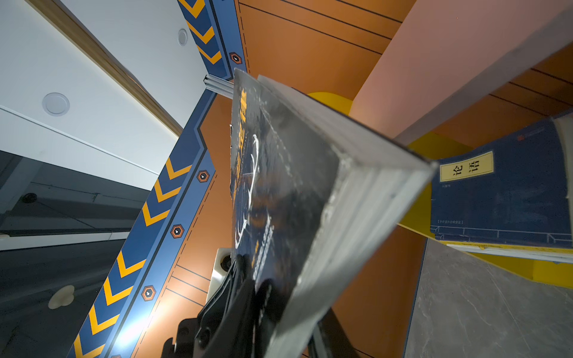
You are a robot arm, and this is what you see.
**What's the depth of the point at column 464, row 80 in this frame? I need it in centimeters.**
Roughly 10.3 centimeters.

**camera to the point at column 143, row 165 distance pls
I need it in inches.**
Roughly 85.4 inches.

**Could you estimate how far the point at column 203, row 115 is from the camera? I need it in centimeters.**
Roughly 79.5 centimeters.

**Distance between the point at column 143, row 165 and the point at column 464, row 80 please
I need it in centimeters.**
Roughly 258.8 centimeters.

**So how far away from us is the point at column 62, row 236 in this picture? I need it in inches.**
Roughly 61.6 inches.

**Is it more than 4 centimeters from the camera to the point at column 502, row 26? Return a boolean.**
True

